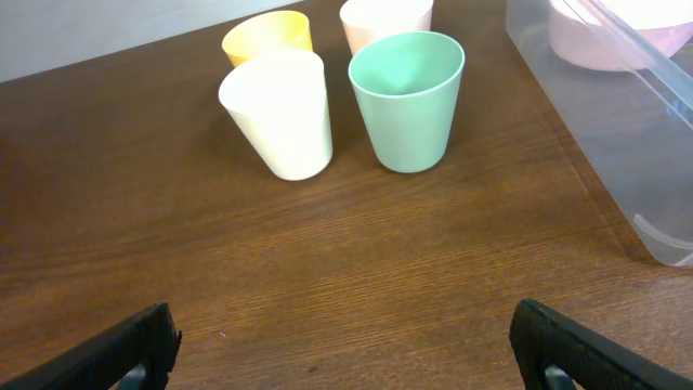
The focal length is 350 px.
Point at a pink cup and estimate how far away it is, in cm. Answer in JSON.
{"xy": [376, 20], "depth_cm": 29.5}
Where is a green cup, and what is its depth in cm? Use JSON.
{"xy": [405, 69], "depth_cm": 27.2}
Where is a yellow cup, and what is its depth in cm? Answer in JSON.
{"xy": [277, 28], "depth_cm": 32.6}
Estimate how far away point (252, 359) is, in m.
0.214
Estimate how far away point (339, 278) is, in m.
0.237
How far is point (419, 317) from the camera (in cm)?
21.1
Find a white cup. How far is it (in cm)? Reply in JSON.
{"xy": [273, 92], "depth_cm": 28.1}
